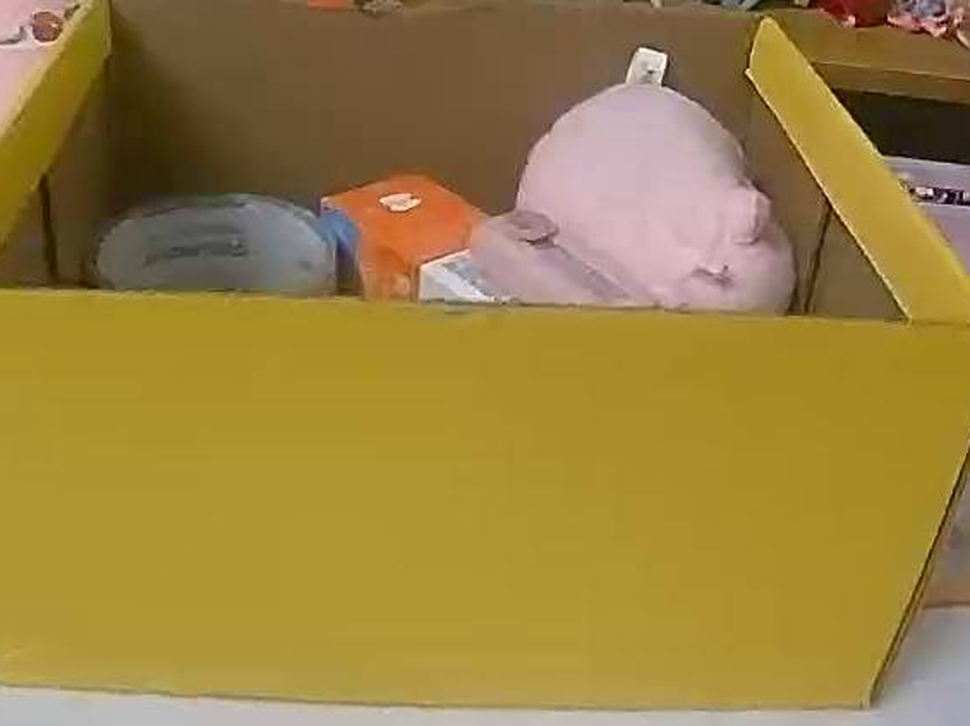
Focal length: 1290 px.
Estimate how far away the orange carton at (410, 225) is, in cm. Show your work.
Physical span ~ 4.2 cm
Endpoints: (351, 258), (460, 199)
Span in the image = sqrt((460 - 351)**2 + (258 - 199)**2) = 124 px
Distance from the camera = focal length * physical span / span in the image = 1290 * 4.2 / 124 = 43.7 cm
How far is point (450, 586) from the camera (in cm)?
29.4
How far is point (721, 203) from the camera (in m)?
0.364
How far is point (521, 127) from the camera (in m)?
0.440
